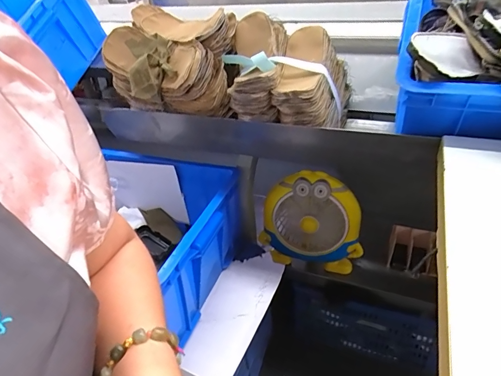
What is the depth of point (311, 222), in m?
0.894
